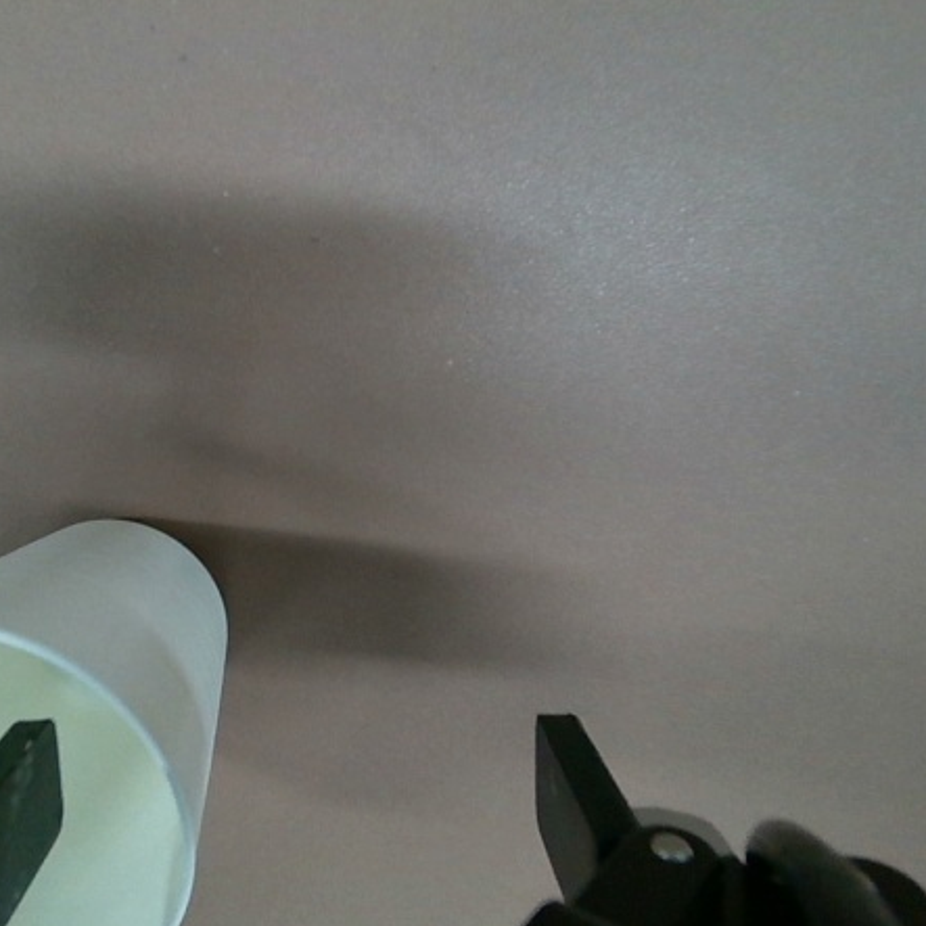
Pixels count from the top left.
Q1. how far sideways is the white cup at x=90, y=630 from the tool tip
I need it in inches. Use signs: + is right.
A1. -1.3

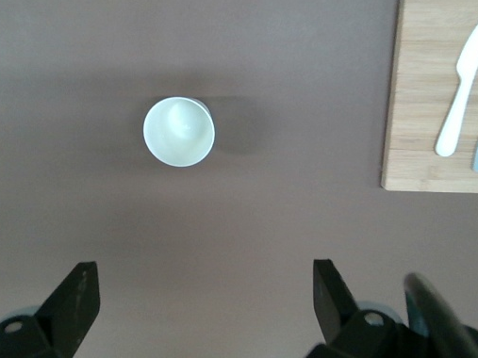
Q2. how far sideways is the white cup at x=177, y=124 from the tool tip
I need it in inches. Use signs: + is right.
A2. -2.0

